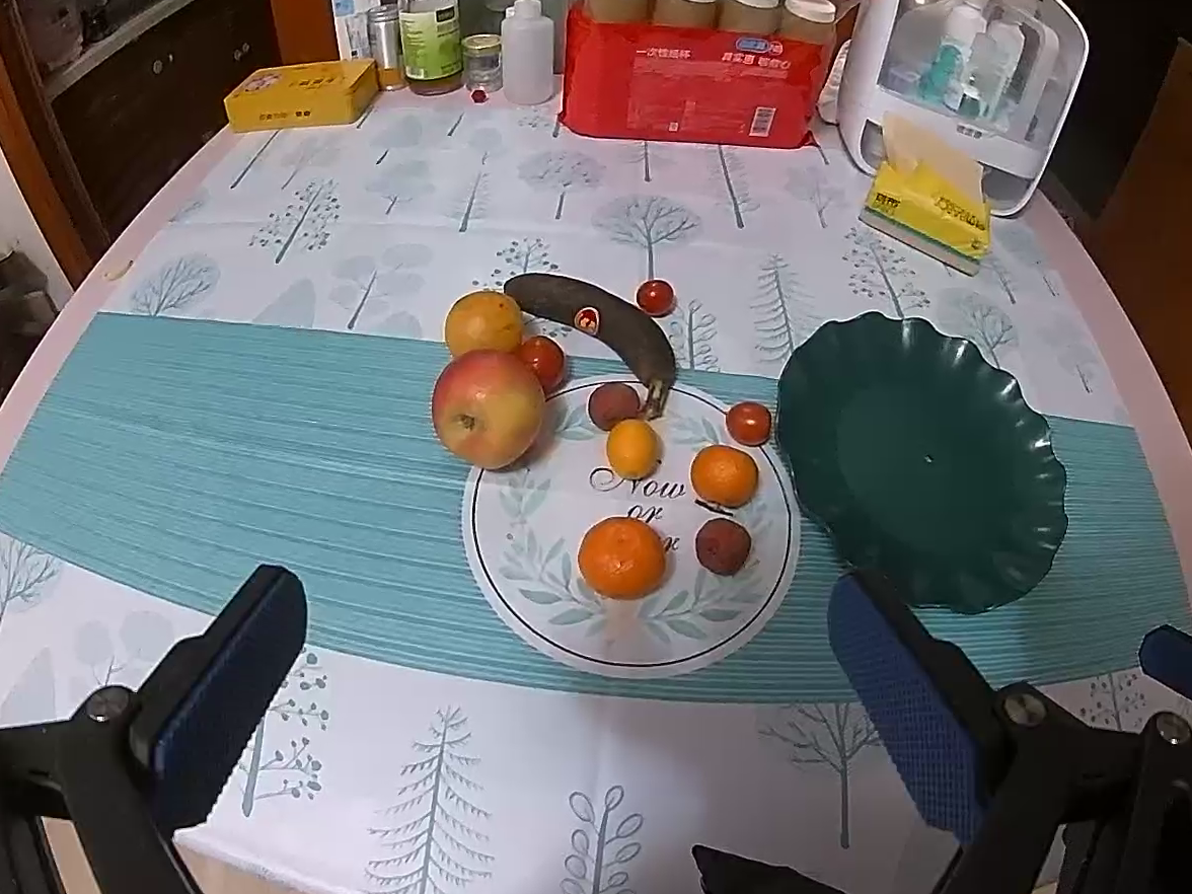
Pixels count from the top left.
Q: A gripper sweeps horizontally across the image from the right edge to the left edge. Which does it pass first, the red apple or the yellow tissue pack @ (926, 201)?
A: The yellow tissue pack
Q: Suppose you tipped the photo onto its side so its top edge faced right. Which of the red apple or the yellow tissue pack would sit nearer the left edge?
A: The red apple
Q: From this camera angle, which side of the yellow tissue pack should you search to find the dark banana: right or left?
A: Left
Q: If the image were mistakenly rotated a full 360 degrees, which side of centre would the dark green scalloped plate @ (915, 447) land on, left or right?
A: Right
